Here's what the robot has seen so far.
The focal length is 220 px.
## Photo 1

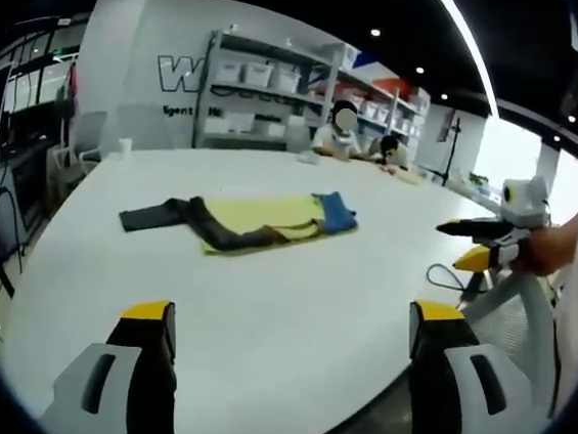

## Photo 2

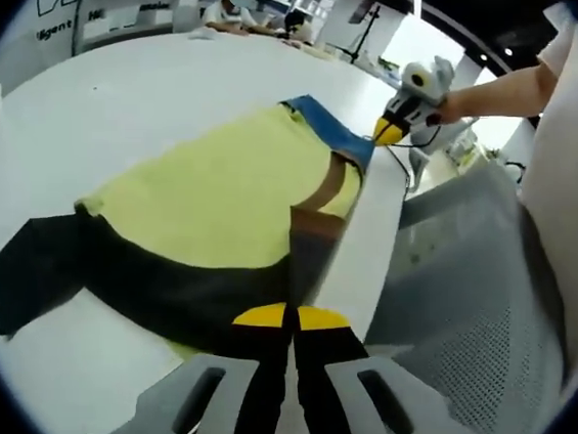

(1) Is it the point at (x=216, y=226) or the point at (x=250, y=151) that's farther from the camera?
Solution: the point at (x=250, y=151)
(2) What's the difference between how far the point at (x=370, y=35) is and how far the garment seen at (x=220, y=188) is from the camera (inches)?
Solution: ~136.9 inches
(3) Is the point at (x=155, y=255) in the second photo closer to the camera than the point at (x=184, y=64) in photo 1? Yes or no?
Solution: yes
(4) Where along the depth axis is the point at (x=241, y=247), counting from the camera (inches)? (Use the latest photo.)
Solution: ~6.9 inches
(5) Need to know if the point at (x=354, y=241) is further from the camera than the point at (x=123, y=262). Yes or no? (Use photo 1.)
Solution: yes
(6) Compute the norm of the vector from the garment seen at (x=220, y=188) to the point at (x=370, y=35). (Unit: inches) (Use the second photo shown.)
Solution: ~236.3 inches
